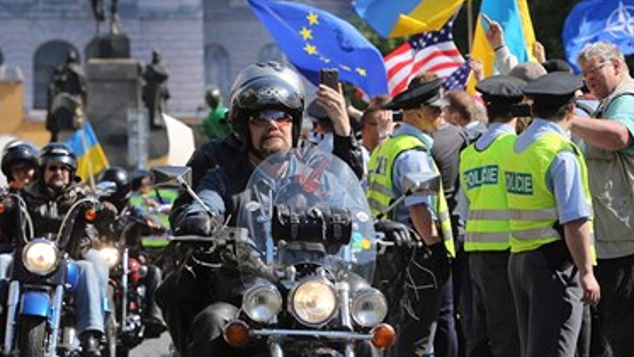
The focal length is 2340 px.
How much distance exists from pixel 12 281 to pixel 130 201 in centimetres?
642

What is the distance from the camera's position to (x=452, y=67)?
18.8m

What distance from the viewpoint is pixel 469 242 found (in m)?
11.0

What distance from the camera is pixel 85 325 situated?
13.9 metres

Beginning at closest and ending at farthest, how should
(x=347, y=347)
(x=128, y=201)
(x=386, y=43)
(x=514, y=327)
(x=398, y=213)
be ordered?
(x=347, y=347) < (x=514, y=327) < (x=398, y=213) < (x=128, y=201) < (x=386, y=43)

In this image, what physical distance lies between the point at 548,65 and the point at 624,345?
2.26 metres

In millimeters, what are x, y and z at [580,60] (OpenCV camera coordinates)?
(1244, -558, 11028)

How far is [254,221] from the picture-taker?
782cm

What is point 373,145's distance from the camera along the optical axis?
13.6 metres

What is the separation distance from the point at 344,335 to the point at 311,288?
0.18 metres

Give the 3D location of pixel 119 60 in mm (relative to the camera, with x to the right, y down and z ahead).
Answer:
(-3957, -2371, 46877)

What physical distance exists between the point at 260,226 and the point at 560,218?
246 cm

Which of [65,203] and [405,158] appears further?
[65,203]

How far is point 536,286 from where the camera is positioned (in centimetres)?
1000

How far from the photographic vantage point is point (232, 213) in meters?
8.29

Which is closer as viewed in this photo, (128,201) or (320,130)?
(320,130)

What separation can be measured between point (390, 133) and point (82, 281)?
217 centimetres

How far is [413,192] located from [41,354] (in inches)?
230

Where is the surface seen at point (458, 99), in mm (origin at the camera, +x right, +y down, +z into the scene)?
(814, -456, 13474)

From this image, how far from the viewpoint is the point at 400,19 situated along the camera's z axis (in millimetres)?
17403

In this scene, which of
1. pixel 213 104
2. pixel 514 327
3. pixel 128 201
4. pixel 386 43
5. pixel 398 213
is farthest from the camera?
pixel 386 43

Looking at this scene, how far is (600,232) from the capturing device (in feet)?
35.4

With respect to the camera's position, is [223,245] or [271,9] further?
[271,9]
